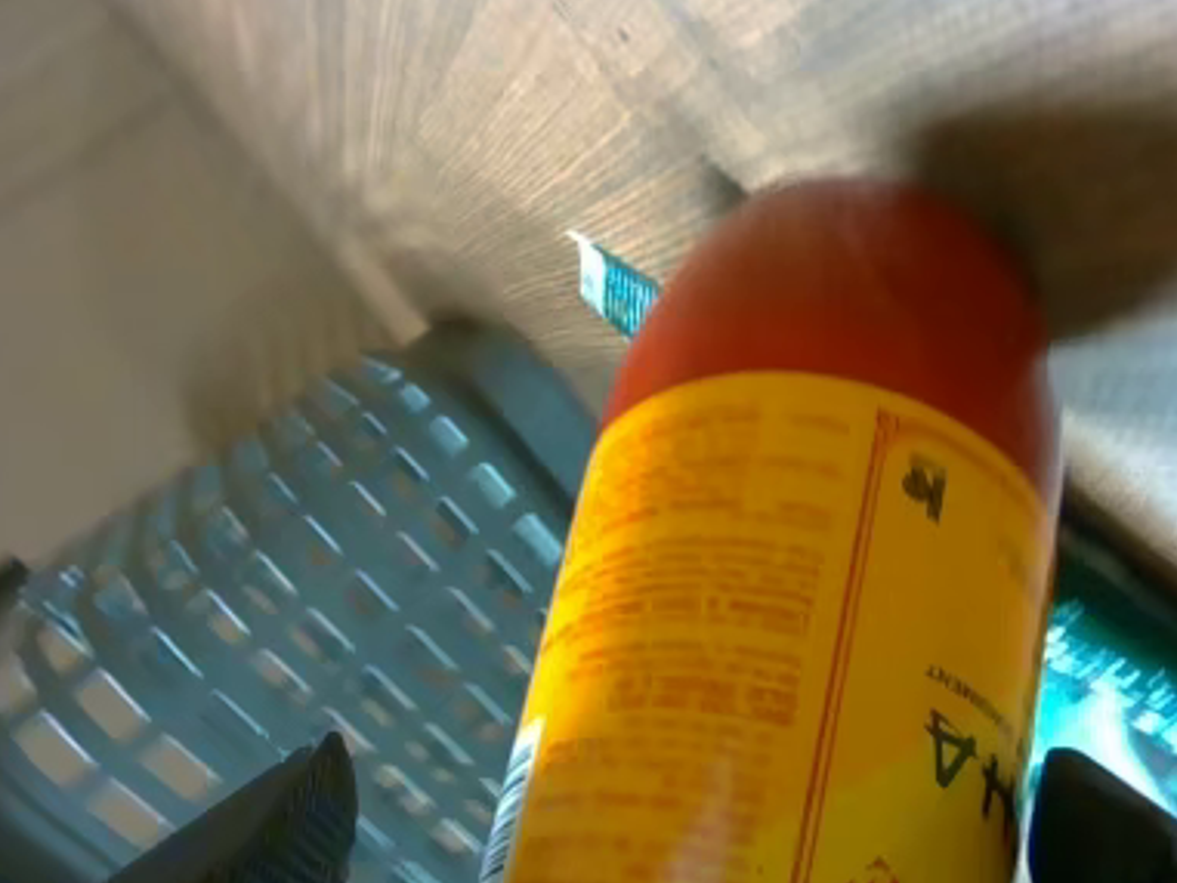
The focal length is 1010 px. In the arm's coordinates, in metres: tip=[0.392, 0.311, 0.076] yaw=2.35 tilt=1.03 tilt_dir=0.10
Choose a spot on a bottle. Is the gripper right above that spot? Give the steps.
Bottle: pixel (758, 810)
Spot straight below the gripper: (974, 507)
Offset right in the picture ≈ 0.005 m, after correcting for the viewing angle (in raw pixels, the point is left of the landing spot)
Offset up in the picture ≈ 0.011 m, after correcting for the viewing angle (in raw pixels, the point is below the landing spot)
Picture right, in the arm's axes = (cos(yaw), sin(yaw)) = (cos(2.35), sin(2.35)) = (-0.703, 0.711)
Picture up, in the arm's axes = (-sin(yaw), cos(yaw)) = (-0.711, -0.703)
Move = offset right × picture right + offset up × picture up = 0.005 × (-0.703, 0.711) + 0.011 × (-0.711, -0.703) = (-0.011, -0.004) m
Goal = tip + move = (0.392, 0.311) + (-0.011, -0.004) = (0.381, 0.307) m
Distance to move = √((-0.011)² + (-0.004)²) = 0.012 m
Lined up (within 0.02 m)? 0.012 < 0.02, so yes
